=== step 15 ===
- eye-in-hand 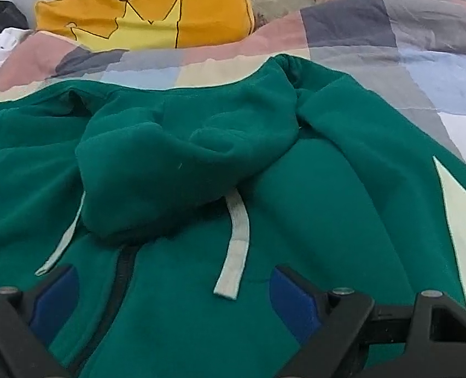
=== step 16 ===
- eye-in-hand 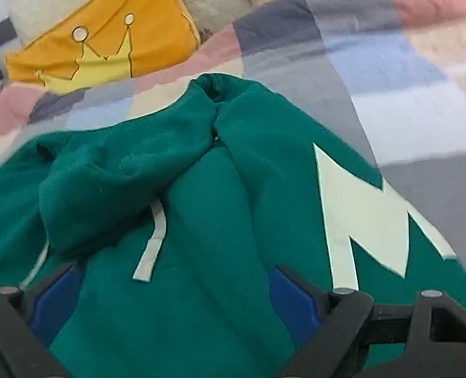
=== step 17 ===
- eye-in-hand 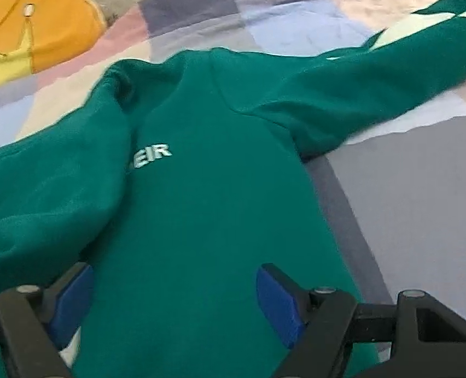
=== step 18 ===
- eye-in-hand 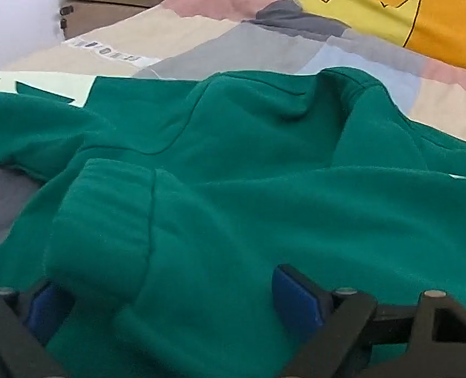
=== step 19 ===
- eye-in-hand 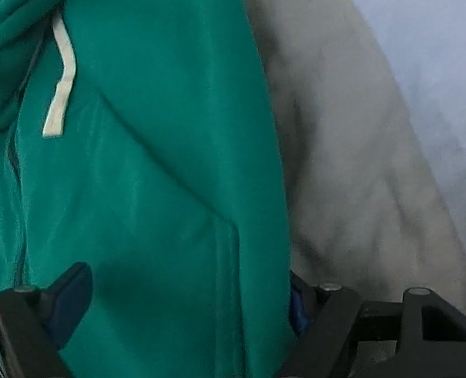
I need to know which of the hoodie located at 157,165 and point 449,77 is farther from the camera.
The hoodie located at 157,165
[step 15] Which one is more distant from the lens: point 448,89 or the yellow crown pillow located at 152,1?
The yellow crown pillow located at 152,1
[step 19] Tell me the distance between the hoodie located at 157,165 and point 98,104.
8 cm
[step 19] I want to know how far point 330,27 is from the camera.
17 cm
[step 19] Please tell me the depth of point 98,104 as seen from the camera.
24 cm
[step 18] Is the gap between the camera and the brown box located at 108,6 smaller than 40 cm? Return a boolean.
False
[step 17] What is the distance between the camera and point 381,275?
22 cm
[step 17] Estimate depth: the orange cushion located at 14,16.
79 cm
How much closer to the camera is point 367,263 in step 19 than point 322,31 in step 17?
39 cm
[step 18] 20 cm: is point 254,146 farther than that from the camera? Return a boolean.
True
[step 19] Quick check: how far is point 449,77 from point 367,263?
8 cm
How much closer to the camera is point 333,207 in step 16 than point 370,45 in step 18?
30 cm
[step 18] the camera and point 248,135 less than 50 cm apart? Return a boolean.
True
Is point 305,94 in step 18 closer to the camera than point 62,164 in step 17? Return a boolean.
False
